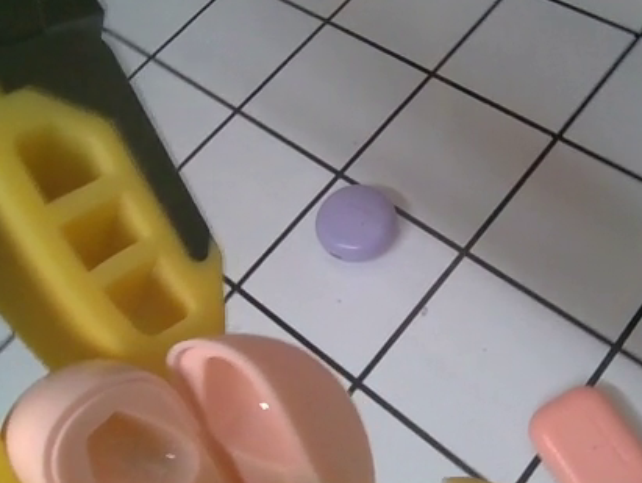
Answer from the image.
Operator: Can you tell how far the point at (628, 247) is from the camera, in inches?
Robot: 13.4 in
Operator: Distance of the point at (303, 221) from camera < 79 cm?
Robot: yes
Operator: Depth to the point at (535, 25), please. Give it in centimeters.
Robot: 43.4 cm
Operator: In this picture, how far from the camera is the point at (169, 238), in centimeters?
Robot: 9.9 cm
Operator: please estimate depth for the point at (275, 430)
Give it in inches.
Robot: 3.2 in
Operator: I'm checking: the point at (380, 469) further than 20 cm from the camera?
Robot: yes
